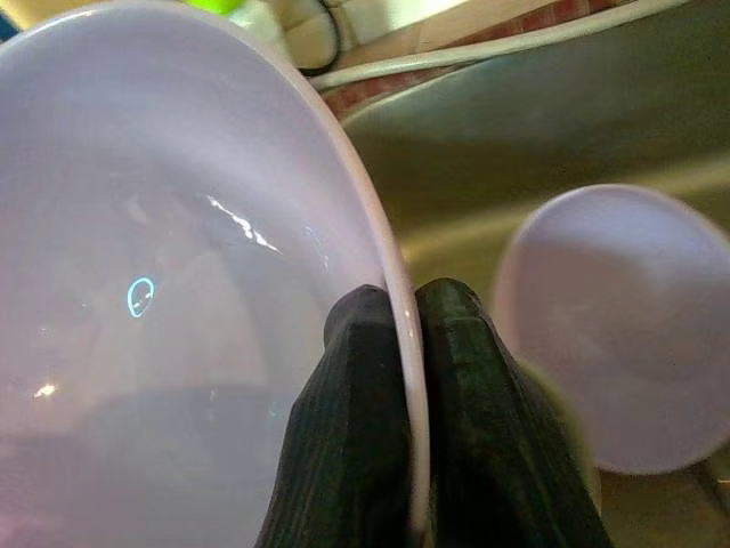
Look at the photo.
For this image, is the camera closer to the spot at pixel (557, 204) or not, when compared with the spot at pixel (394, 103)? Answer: yes
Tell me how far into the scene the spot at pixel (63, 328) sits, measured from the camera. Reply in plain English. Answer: In camera coordinates, the spot at pixel (63, 328) has a depth of 13.2 cm.
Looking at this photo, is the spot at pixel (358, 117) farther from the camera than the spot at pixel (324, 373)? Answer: yes
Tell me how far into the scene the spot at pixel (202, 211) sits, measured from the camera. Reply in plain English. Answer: Along the camera's viewing axis, the spot at pixel (202, 211) is 12.4 cm out.
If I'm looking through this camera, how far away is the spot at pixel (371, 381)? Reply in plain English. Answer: Measured from the camera, the spot at pixel (371, 381) is 6.3 cm away.
